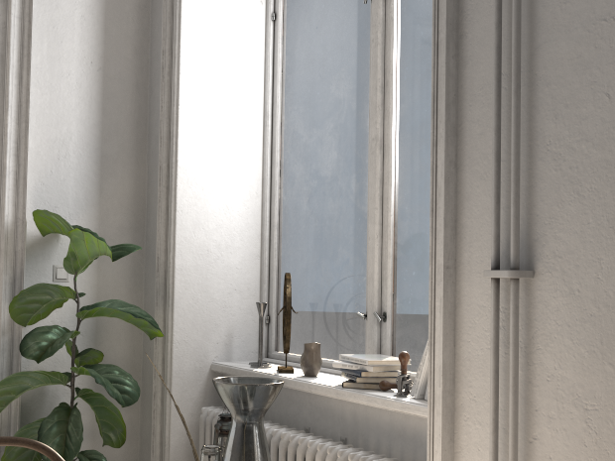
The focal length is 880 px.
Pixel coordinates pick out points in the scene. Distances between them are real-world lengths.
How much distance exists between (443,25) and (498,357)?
95 centimetres

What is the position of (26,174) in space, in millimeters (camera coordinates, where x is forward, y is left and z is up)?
(3995, 1305, 259)

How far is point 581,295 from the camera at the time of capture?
2093 mm

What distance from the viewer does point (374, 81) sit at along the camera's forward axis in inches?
141

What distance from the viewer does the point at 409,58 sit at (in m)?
3.48

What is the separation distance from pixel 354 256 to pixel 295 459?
0.88m

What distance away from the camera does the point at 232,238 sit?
421cm

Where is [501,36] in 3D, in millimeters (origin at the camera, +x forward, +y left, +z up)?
(2312, -493, 497)

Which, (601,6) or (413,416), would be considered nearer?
(601,6)

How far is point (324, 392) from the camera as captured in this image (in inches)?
130

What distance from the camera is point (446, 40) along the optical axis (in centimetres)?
247

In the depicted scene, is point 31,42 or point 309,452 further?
point 31,42

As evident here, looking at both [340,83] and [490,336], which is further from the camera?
[340,83]

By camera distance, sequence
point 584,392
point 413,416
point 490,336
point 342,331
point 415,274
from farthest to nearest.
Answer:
point 342,331 → point 415,274 → point 413,416 → point 490,336 → point 584,392

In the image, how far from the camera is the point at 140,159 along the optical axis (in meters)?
4.36

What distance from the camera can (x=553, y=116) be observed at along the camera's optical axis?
7.18 feet

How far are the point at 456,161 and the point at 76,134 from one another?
91.1 inches

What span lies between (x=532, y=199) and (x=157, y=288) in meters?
2.28

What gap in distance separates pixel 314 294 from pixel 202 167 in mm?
812

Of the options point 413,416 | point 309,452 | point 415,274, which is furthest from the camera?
point 415,274

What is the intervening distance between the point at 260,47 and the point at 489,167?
2227mm

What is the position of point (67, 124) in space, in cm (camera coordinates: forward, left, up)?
(417, 115, 51)

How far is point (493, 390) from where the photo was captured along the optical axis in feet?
7.39
